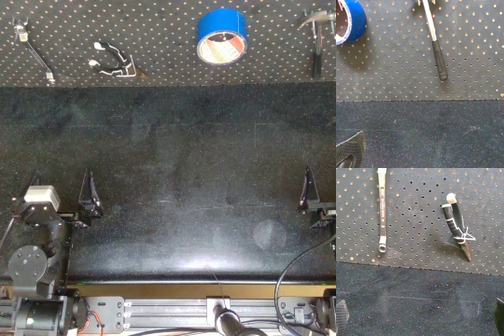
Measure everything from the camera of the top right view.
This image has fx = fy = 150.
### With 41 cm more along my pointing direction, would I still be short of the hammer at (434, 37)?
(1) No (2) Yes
1

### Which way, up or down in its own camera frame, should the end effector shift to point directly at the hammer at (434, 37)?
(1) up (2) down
1

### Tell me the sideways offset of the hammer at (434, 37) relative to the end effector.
Left 0.7 cm

